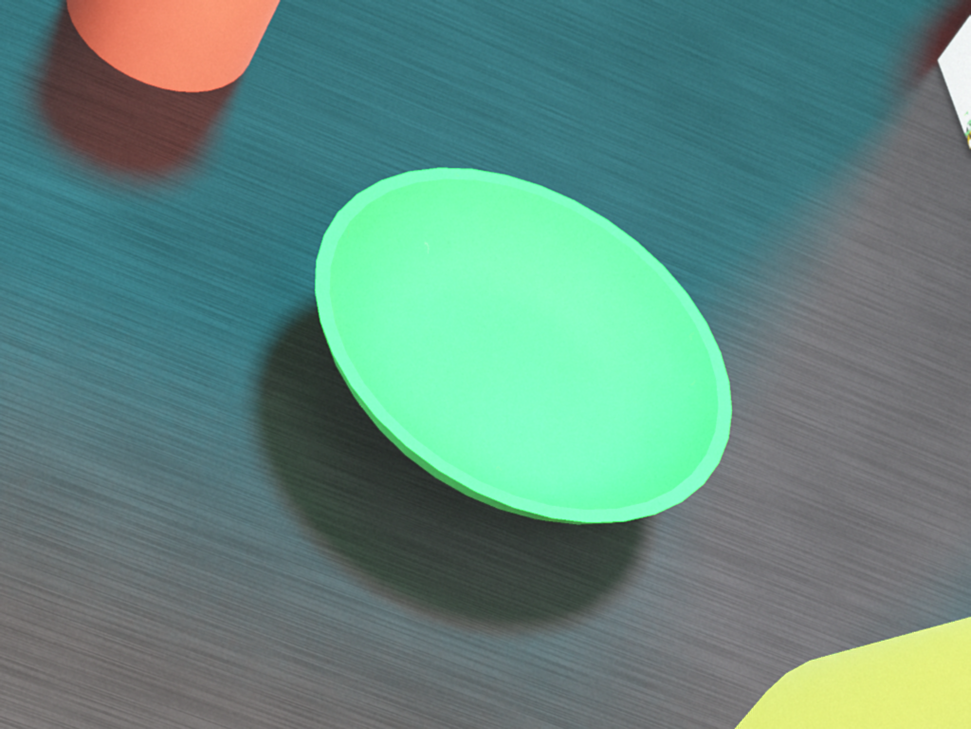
Along the camera's viewing axis, the point at (838, 389) is 62.0cm out.
By my estimate, the point at (800, 396) is 61.3cm from the camera.
In the real scene, the point at (943, 598) and the bowl at (522, 347) are separated by 10.6cm, point to point.
The point at (330, 44) and the point at (174, 408) are 12.5cm apart.
From the viewpoint of this photo, the bowl at (522, 347) is 57.9cm away.
